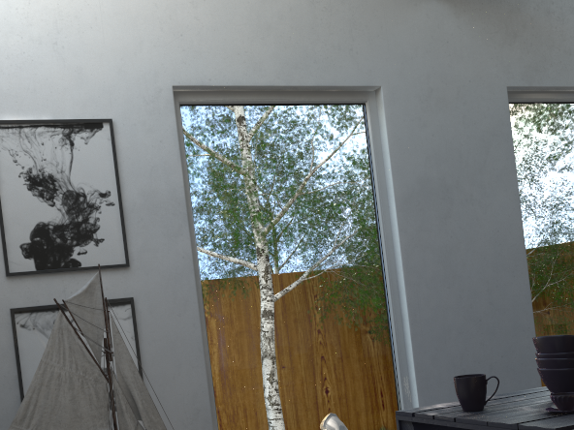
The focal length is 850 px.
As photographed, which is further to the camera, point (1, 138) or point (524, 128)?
point (524, 128)

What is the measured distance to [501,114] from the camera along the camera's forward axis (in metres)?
4.18

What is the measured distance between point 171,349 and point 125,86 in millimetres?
1053

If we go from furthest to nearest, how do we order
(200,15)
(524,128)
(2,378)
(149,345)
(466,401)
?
(524,128) → (200,15) → (149,345) → (2,378) → (466,401)

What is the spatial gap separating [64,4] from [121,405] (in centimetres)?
159

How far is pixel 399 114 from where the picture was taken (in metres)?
3.94

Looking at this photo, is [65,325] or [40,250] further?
[40,250]

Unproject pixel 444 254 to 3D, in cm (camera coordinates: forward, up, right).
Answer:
(393, -18, 72)

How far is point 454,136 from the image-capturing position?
4.05 m

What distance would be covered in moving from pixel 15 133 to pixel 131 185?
0.48 metres

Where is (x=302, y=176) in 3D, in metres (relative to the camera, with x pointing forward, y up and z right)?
(3.79, 0.16, 0.07)

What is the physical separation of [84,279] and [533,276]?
7.29 feet

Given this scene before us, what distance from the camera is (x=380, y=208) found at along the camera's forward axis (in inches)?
153

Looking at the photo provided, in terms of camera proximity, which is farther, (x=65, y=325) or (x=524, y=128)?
(x=524, y=128)

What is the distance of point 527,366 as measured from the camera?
404 centimetres

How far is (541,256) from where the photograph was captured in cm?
426

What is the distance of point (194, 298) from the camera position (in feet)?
11.1

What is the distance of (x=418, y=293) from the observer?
384cm

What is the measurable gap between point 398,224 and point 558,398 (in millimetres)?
1538

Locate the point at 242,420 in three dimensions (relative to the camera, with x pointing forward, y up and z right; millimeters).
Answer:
(3493, -865, -193)

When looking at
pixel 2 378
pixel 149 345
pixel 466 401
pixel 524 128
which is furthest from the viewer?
pixel 524 128

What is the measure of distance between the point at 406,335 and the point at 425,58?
1.27 metres

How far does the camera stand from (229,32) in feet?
12.0
